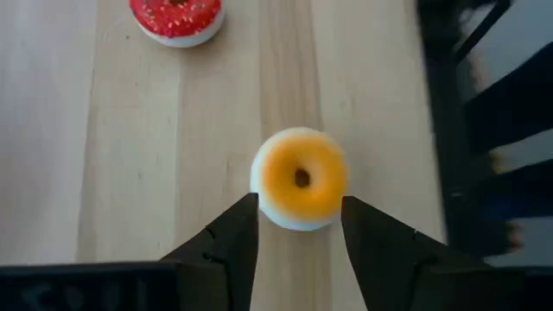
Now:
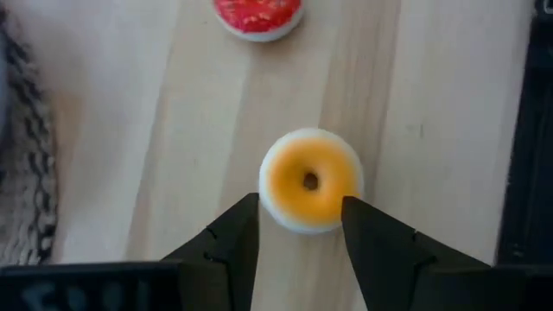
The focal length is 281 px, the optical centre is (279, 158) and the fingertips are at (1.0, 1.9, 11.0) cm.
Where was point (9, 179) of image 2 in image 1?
out of view
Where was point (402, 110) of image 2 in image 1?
[332, 91]
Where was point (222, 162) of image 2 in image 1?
[171, 172]
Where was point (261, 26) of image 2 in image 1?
[186, 29]
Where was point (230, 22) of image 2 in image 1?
[153, 29]
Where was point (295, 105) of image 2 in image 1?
[234, 105]
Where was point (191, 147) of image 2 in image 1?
[133, 162]
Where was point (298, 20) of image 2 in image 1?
[221, 21]
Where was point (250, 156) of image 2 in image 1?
[200, 161]
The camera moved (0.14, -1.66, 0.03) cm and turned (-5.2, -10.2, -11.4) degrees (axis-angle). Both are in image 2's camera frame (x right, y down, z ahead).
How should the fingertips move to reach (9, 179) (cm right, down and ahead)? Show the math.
Same point in image 1: out of view, so can't triangulate
Estimated depth ≈ 15.2 cm
Right of the camera ≈ -14.8 cm
Down from the camera ≈ 1.2 cm
Offset = (right, down, depth) - fingertips = (-14.8, 1.2, 15.2) - (1.0, 1.9, 11.0) = (-15.8, -0.7, 4.2) cm
If I closed now, would that point be between the fingertips? no
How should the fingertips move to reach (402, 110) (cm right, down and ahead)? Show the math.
Same point in image 1: (332, 91)
Lens distortion: small
Without the rotation = (332, 91) rotated by (5.2, 10.2, 11.4) degrees = (404, 77)
Disparity in y = 77 - 110 = -33 px
Pixels from centre = 77 - 158 = -81 px
Depth = (focal length * move down - pixels from centre * move ahead) / disparity = (281 * (-1.66) - (-81) * 0.03) / (-33) = (-466.46 - (-2.43)) / (-33) = -464.03 / (-33) = 14.1 cm
Right of the camera = (x - centre x) * depth / focal length = (402 - 279) * 14.1 / 281 = 6.2 cm
Down from the camera = (y - centre y) * depth / focal length = (110 - 158) * 14.1 / 281 = -2.4 cm
Offset = (right, down, depth) - fingertips = (6.2, -2.4, 14.1) - (1.0, 1.9, 11.0) = (5.2, -4.3, 3.1) cm
If I closed now, would that point be between the fingertips? no
